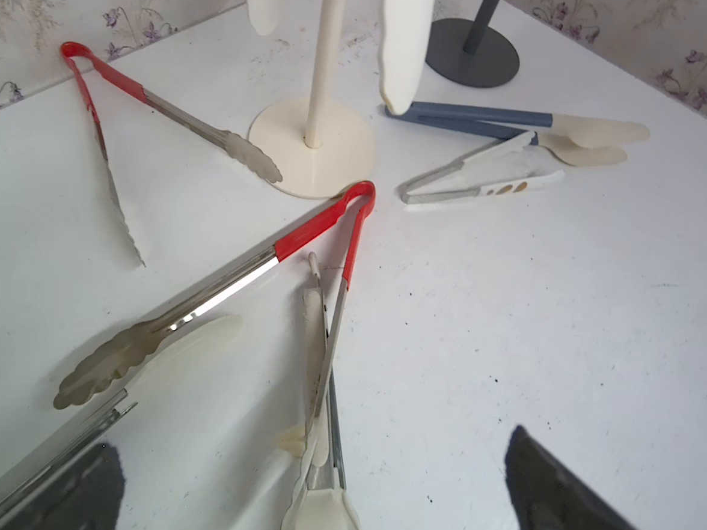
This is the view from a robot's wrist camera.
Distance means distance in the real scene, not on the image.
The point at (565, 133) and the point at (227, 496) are 46.3cm apart.
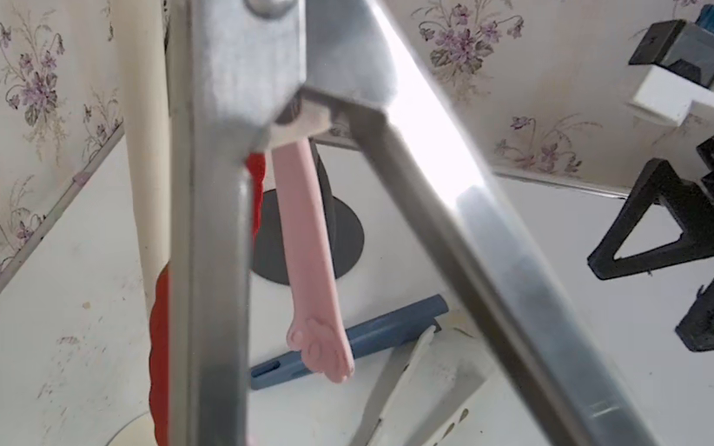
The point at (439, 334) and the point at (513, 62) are 35.2cm apart.
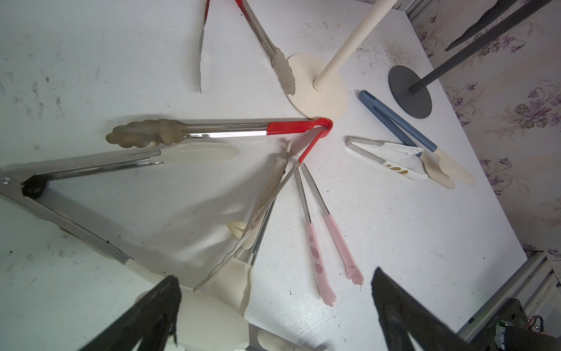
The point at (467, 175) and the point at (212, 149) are 48.4cm apart.
